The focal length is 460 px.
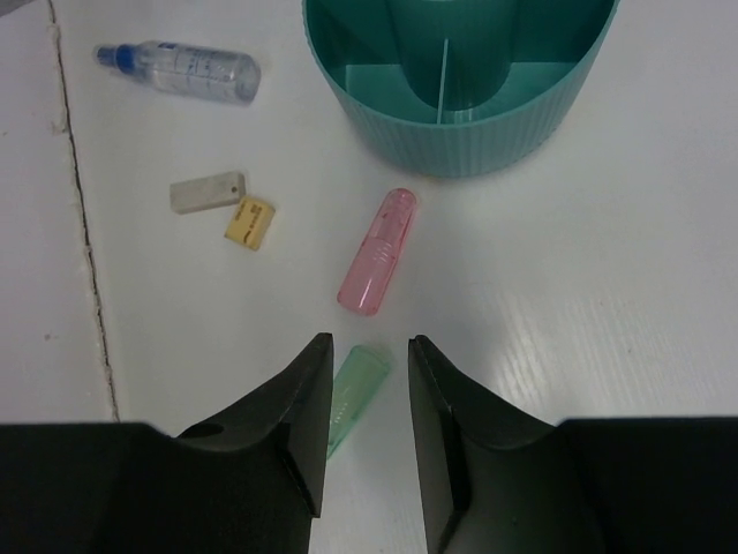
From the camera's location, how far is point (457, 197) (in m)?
0.29

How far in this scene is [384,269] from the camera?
0.29 m

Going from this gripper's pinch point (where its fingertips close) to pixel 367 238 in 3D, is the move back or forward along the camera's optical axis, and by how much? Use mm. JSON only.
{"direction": "forward", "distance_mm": 143}

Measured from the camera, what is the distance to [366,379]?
0.28 meters

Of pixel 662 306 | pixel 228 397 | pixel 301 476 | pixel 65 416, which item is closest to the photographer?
pixel 301 476

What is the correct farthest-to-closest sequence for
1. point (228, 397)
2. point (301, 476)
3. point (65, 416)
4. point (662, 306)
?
point (65, 416) > point (228, 397) > point (662, 306) > point (301, 476)

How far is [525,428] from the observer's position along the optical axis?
7.5 cm

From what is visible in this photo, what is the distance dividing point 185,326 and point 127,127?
6.56 inches

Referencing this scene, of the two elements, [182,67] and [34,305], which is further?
[34,305]

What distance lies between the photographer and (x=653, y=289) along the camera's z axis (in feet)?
0.85

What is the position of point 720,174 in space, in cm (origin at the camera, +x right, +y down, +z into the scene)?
(19.9, -6.3, 26.1)

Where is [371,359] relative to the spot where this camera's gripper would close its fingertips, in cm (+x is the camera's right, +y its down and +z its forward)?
(-0.1, 2.6, 13.2)

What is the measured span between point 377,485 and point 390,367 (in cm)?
7.2

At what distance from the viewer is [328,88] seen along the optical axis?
1.051 ft

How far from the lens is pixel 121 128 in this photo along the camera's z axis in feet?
1.16

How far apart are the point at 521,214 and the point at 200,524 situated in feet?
0.87

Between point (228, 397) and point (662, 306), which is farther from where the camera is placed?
point (228, 397)

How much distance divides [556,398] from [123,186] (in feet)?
1.12

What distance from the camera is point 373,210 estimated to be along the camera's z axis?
0.989 ft

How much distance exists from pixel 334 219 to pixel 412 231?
2.10 inches

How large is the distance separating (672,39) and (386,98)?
179mm

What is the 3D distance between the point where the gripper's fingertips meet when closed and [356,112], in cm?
13.6

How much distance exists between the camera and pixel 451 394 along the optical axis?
95 mm

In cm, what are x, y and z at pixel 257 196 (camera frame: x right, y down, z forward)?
(-8.5, -6.1, 32.1)

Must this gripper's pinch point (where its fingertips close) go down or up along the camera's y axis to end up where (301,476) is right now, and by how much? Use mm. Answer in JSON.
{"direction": "down", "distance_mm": 18}

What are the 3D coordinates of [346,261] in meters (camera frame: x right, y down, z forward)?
(-0.021, -0.014, 0.301)

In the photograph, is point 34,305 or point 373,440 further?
point 34,305
